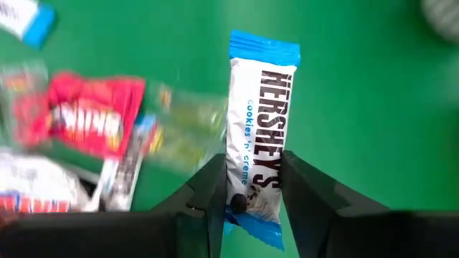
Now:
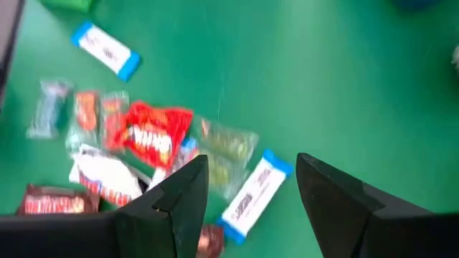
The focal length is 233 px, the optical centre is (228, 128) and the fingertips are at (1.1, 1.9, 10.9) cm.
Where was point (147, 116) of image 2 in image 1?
[79, 91]
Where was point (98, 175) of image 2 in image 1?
[12, 184]
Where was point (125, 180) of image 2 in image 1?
[56, 185]
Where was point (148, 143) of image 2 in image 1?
[86, 127]
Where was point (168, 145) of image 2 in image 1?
[118, 125]
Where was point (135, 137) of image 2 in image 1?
[65, 121]
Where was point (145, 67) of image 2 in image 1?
[64, 24]
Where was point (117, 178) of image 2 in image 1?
[42, 183]
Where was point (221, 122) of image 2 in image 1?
[184, 87]
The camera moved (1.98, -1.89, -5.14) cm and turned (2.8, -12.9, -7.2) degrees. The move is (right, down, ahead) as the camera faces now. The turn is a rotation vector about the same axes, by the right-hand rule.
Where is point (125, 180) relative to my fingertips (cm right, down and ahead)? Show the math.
In image 1: (56, 185)
Lens distortion: small
Without the rotation = (56, 185) rotated by (-2.8, 12.9, 7.2) degrees = (120, 173)
Parallax in y = 173 - 180 = -7 px, too small to triangulate
Depth by eye: about 24.1 cm
Right of the camera = (x - centre x) * depth / focal length = (125 - 228) * 24.1 / 233 = -10.7 cm
Down from the camera = (y - centre y) * depth / focal length = (180 - 128) * 24.1 / 233 = 5.4 cm
From the fingertips = (right, down, depth) - fingertips = (-10.7, 5.4, 24.1) - (1.1, 1.9, 10.9) = (-11.8, 3.5, 13.2) cm
If I closed now, would that point be between the fingertips? no
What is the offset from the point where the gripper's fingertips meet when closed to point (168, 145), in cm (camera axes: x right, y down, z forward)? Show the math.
In image 1: (118, 125)
Lens distortion: small
Without the rotation = (118, 125) rotated by (-2.8, 12.9, 7.2) degrees = (177, 127)
Parallax in y = 127 - 145 = -18 px
Pixels from centre = 127 - 128 = -1 px
Depth = (focal length * move down - pixels from centre * move ahead) / parallax = (233 * (-1.89) - (-1) * (-5.14)) / (-18) = (-440.37 - 5.14) / (-18) = -445.51 / (-18) = 24.8 cm
Right of the camera = (x - centre x) * depth / focal length = (168 - 228) * 24.8 / 233 = -6.4 cm
Down from the camera = (y - centre y) * depth / focal length = (145 - 128) * 24.8 / 233 = 1.8 cm
From the fingertips = (right, down, depth) - fingertips = (-6.4, 1.8, 24.8) - (1.1, 1.9, 10.9) = (-7.5, -0.1, 13.9) cm
If I closed now, would that point be between the fingertips? no
